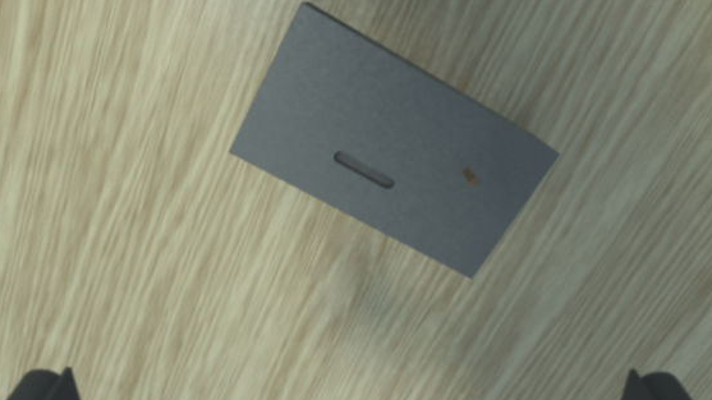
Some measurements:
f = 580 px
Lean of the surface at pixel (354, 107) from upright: 90 degrees
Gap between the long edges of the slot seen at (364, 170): 0.3 inches
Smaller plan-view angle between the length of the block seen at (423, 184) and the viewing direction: 60 degrees
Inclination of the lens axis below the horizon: 71 degrees
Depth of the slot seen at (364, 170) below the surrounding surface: 0.3 inches
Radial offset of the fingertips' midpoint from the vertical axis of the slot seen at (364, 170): 0.8 inches
